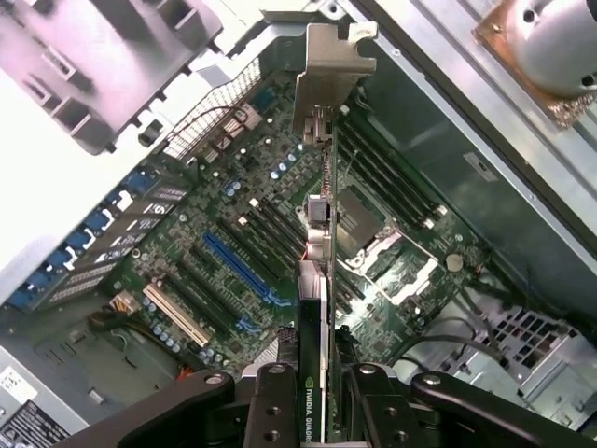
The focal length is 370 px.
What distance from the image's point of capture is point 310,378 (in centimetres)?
13.3

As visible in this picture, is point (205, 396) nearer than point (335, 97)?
Yes

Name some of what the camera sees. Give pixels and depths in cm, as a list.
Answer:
- motherboard (280,243): 39.0 cm
- gpu (319,215): 15.1 cm

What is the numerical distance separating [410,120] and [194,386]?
0.916ft

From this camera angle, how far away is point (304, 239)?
0.39 metres

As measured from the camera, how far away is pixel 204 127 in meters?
0.33

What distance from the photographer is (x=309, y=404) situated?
0.435 feet

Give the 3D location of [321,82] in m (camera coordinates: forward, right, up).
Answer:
(0.128, 0.008, 0.051)

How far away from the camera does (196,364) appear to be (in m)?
0.39

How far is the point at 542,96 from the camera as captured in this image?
419 mm

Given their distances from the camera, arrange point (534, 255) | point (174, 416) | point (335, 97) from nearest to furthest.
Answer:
point (174, 416) < point (335, 97) < point (534, 255)

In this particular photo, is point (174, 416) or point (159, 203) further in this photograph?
point (159, 203)

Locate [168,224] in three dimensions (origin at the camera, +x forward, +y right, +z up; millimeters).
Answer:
(391, -138, 4)

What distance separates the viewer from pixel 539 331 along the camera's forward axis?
36.1 cm

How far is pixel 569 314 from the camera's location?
36.7 centimetres

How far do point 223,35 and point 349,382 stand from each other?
40.6 cm

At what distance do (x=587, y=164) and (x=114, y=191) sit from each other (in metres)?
0.50

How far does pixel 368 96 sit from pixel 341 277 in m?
0.18
